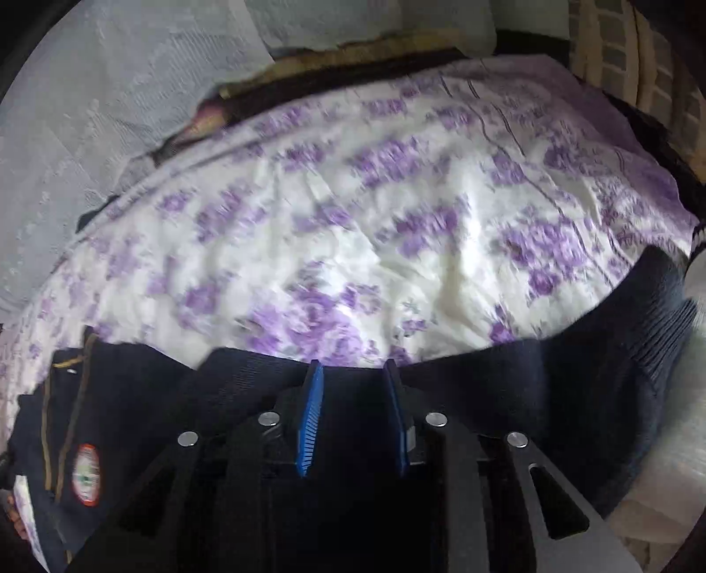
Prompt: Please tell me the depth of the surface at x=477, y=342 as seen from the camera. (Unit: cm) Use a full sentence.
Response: Along the camera's viewing axis, the surface at x=477, y=342 is 11.0 cm out.

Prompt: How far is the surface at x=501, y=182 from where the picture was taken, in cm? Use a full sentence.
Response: The range from the camera to the surface at x=501, y=182 is 17.2 cm.

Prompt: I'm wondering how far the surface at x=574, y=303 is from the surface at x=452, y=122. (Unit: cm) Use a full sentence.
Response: The estimated distance from the surface at x=574, y=303 to the surface at x=452, y=122 is 21.2 cm.

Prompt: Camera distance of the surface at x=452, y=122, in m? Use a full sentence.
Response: Looking through the camera, the surface at x=452, y=122 is about 0.217 m away.

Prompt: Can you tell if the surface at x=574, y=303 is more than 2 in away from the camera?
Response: Yes.

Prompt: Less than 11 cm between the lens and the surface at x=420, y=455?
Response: Yes.

